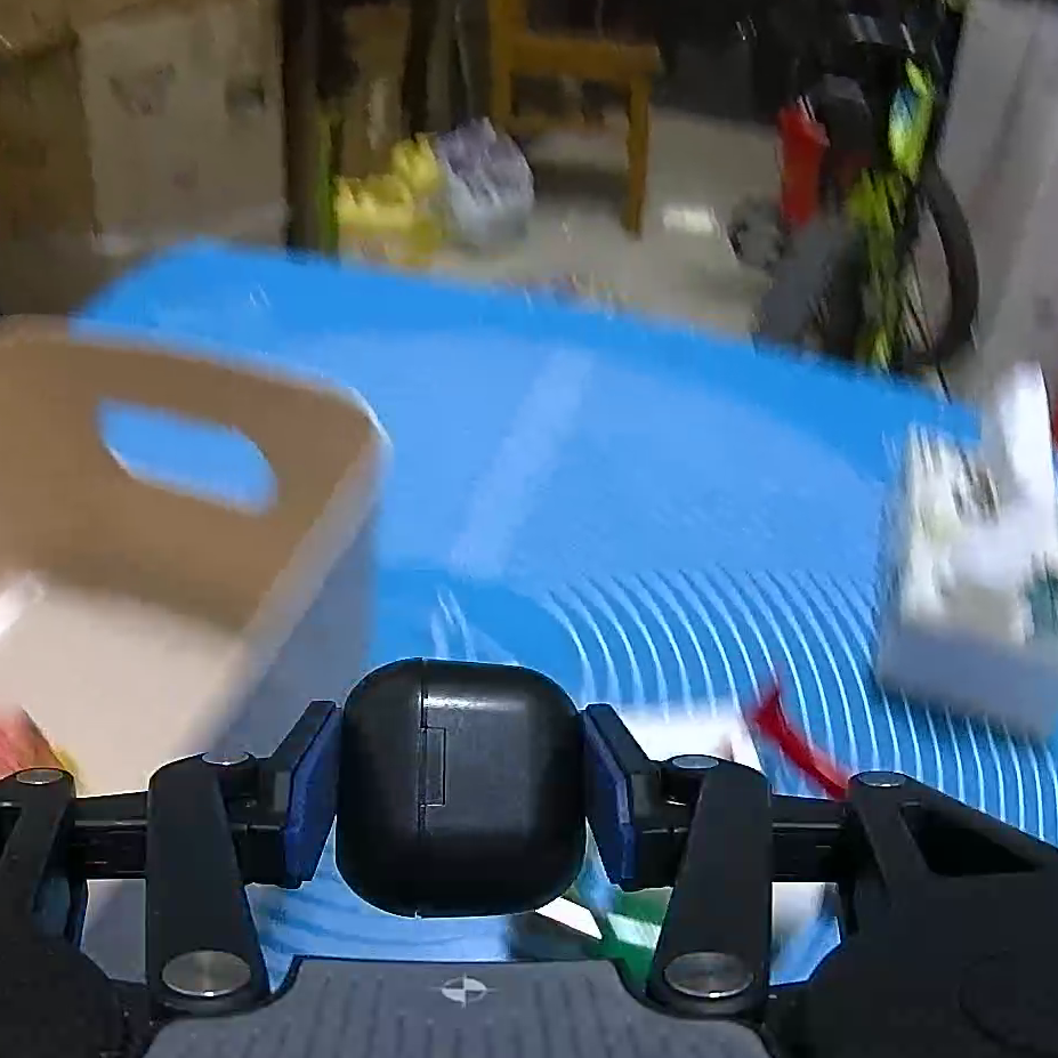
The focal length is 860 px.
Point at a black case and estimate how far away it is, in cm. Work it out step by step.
Location: (458, 783)
Edge pixels: (461, 662), (461, 917)
Apparent size = 917 − 662 = 255 px
True size ≈ 3.8 cm
Distance from the camera = focal length × true size ÷ apparent size = 860 × 3.8 ÷ 255 = 12.8 cm
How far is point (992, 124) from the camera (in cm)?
124.6
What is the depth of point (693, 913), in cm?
6.6
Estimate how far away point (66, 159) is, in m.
0.841
